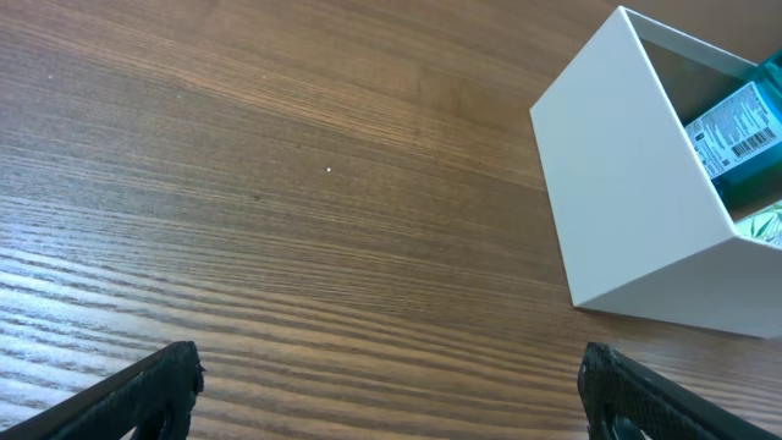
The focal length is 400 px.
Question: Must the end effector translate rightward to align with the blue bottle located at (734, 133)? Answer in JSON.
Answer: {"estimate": true}

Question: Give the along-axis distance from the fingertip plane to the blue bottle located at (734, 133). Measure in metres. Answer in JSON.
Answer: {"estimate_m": 0.231}

